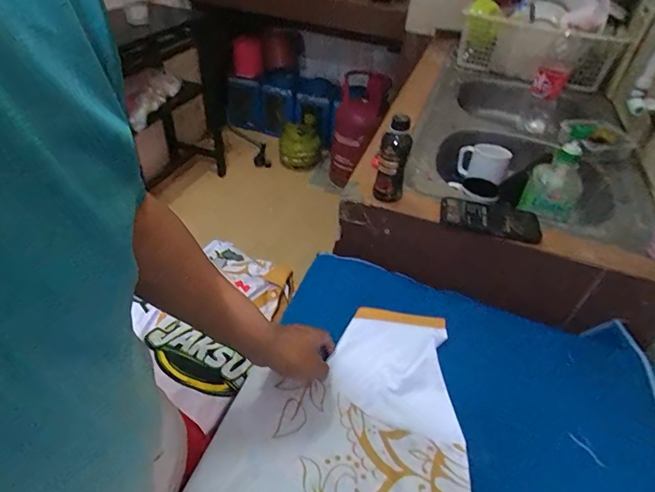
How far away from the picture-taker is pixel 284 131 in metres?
2.693

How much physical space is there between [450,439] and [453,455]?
2.1 centimetres

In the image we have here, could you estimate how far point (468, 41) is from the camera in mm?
1438

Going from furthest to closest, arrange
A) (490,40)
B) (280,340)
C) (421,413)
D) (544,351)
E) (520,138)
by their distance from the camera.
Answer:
(490,40)
(520,138)
(544,351)
(421,413)
(280,340)

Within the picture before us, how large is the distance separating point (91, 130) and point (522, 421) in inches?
26.07

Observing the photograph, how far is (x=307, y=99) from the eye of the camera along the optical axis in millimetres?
2786

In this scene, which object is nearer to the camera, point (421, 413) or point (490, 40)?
point (421, 413)

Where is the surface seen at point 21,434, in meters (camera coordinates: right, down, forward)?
(-0.155, 0.095, 0.207)

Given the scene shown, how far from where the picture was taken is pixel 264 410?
0.549 metres

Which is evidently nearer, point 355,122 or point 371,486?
point 371,486

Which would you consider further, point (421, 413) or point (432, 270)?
point (432, 270)

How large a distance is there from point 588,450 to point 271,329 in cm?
47.1

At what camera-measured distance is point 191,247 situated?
48.1cm

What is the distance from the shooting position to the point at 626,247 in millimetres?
706

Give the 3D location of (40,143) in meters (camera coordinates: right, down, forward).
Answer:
(-0.128, -0.046, 0.183)

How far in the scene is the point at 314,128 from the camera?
2.590 meters

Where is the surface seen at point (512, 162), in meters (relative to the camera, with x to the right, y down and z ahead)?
(0.436, -0.198, 0.968)

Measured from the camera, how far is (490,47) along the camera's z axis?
4.594ft

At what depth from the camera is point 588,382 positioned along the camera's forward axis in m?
0.628

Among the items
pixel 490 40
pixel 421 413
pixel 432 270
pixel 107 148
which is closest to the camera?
pixel 107 148

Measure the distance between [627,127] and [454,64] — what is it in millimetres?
677

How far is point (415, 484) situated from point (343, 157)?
6.887ft

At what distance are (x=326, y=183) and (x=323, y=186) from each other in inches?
1.54
